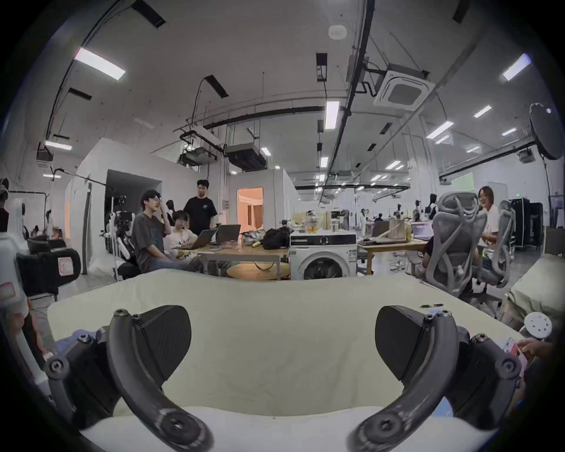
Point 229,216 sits 659 centimeters from the camera.
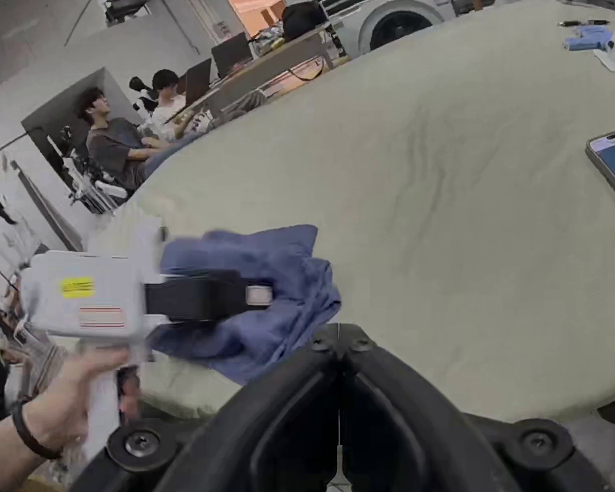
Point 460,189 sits 25 centimeters from the camera.
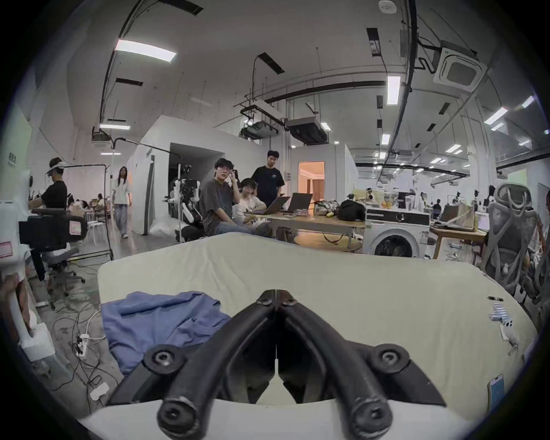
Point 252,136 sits 597 centimeters from the camera.
